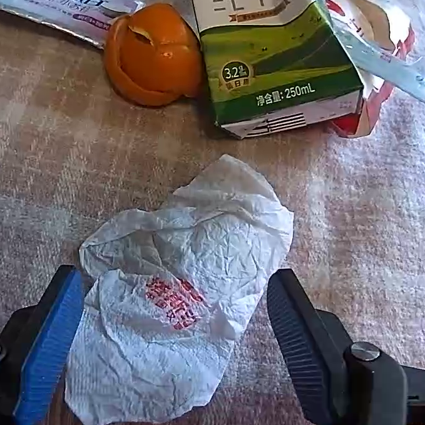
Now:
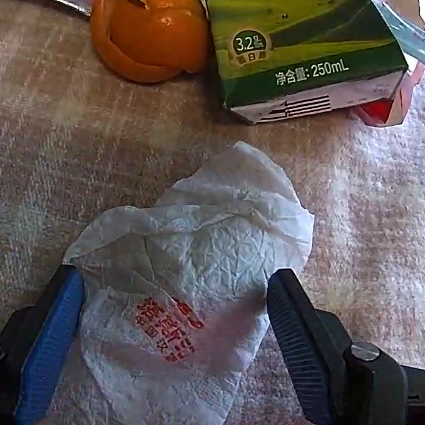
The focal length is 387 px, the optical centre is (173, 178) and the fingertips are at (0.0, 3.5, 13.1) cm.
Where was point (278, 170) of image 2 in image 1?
[258, 176]
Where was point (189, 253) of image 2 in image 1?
[189, 243]
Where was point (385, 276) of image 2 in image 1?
[357, 263]
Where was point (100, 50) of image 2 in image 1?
[112, 78]
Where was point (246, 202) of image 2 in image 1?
[233, 202]
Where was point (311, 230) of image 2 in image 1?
[291, 225]
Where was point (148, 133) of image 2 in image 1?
[154, 147]
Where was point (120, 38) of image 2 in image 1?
[129, 68]
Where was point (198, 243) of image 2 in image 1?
[195, 235]
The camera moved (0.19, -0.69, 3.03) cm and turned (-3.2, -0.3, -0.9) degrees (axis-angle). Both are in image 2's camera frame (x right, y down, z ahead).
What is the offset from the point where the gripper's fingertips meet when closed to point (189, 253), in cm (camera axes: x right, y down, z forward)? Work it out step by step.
Match in image 1: (189, 243)
Lens distortion: small
Corrected for the turn = (189, 243) rotated by (3.2, 0.3, 0.9) degrees = (190, 221)
Disparity in y = 221 - 253 = -32 px
Pixels from centre = 221 - 178 = 43 px
Depth = (focal length * move down - pixels from centre * move ahead) / disparity = (387 * (-0.69) - 43 * 3.03) / (-32) = (-267.03 - 130.29) / (-32) = -397.32 / (-32) = 12.4 cm
Right of the camera = (x - centre x) * depth / focal length = (189 - 173) * 12.4 / 387 = 0.5 cm
Down from the camera = (y - centre y) * depth / focal length = (253 - 178) * 12.4 / 387 = 2.4 cm
Offset = (right, down, depth) - fingertips = (0.5, 2.4, 12.4) - (0.0, 3.5, 13.1) = (0.5, -1.1, -0.7) cm
Between the fingers? maybe
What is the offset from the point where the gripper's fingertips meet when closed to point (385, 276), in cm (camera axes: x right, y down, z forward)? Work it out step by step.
Match in image 1: (357, 263)
Lens distortion: too large to triangulate
Estimated depth ≈ 13.2 cm
Right of the camera ≈ 8.3 cm
Down from the camera ≈ 3.8 cm
Offset = (right, down, depth) - fingertips = (8.3, 3.8, 13.2) - (0.0, 3.5, 13.1) = (8.3, 0.3, 0.1) cm
Between the fingers? no
